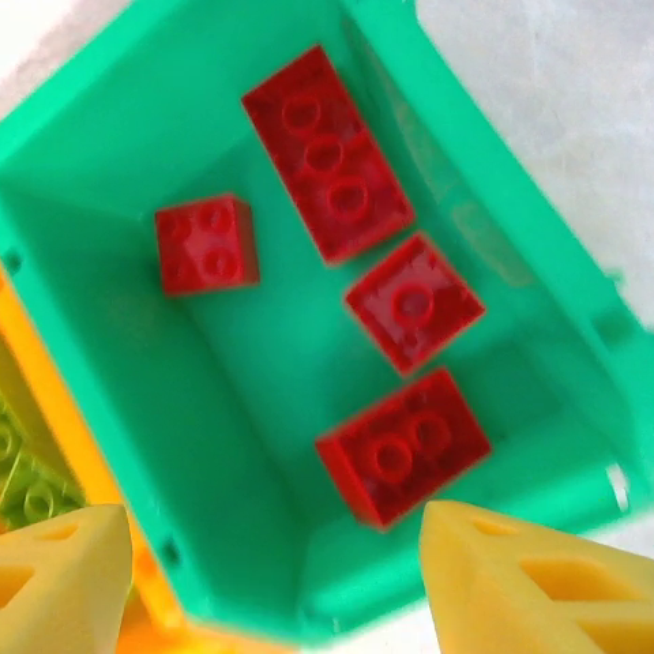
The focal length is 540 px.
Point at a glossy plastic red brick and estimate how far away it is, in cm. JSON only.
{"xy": [335, 173], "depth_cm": 17.1}
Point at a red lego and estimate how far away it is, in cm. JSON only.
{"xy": [206, 237], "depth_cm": 19.0}
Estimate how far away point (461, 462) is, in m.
0.17
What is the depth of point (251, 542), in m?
0.16
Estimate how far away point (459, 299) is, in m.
0.16
